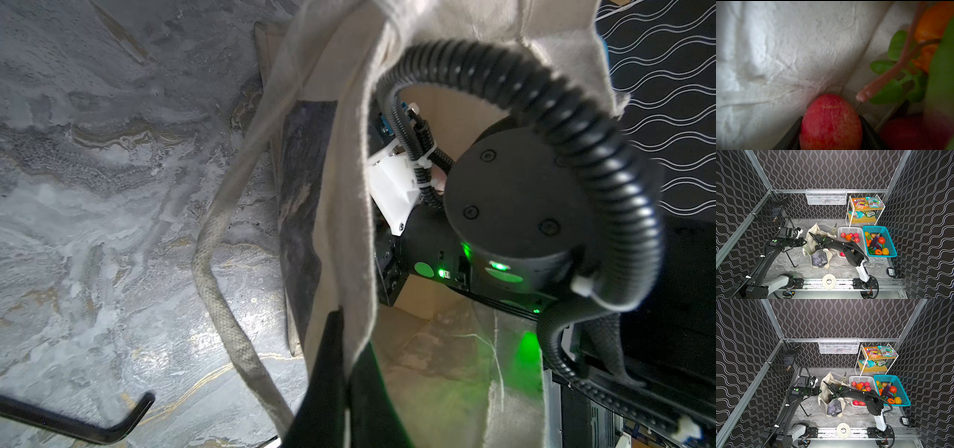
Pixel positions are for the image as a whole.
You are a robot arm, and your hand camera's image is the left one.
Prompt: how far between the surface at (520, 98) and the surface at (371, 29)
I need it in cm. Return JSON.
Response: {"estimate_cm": 4.2}

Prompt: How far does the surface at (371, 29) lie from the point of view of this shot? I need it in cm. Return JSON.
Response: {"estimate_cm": 6.9}

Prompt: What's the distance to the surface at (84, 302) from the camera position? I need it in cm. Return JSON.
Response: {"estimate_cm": 21.4}

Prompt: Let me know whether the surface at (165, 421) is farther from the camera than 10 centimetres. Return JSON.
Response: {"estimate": true}

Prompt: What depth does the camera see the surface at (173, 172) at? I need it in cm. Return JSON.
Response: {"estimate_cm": 24.2}

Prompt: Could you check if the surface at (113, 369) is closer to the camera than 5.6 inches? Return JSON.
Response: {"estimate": false}

